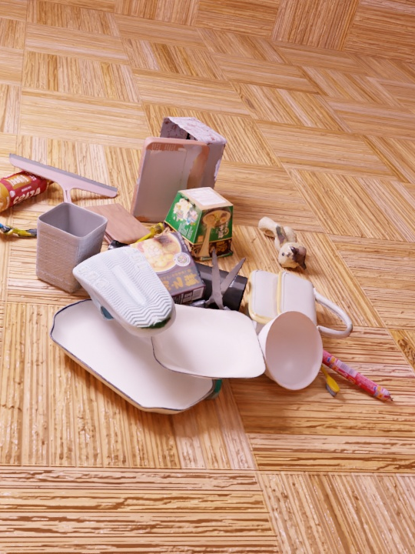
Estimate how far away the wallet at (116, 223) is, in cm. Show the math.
Edge pixels: (90, 205), (134, 242)
Real size across the line of sight ≈ 10.8 cm
Apparent size = √((134 − 90)² + (242 − 205)²) = 57 px
Focal length ≈ 710 px
Depth = focal length × real size ÷ apparent size = 710 × 10.8 ÷ 57 = 134.5 cm
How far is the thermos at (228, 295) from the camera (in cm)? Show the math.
Edge pixels: (108, 247), (248, 284)
Real size across the line of sight ≈ 24.6 cm
Apparent size = √((248 − 108)² + (284 − 247)²) = 145 px
Depth = focal length × real size ÷ apparent size = 710 × 24.6 ÷ 145 = 120.5 cm
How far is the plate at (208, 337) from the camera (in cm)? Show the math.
Edge pixels: (151, 337), (262, 350)
Real size across the line of sight ≈ 16.2 cm
Apparent size = √((262 − 151)² + (350 − 337)²) = 112 px
Depth = focal length × real size ÷ apparent size = 710 × 16.2 ÷ 112 = 102.7 cm
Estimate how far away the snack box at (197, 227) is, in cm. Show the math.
Edge pixels: (203, 186), (203, 261)
Real size across the line of sight ≈ 14.3 cm
Apparent size = 261 − 186 = 75 px
Depth = focal length × real size ÷ apparent size = 710 × 14.3 ÷ 75 = 135.4 cm
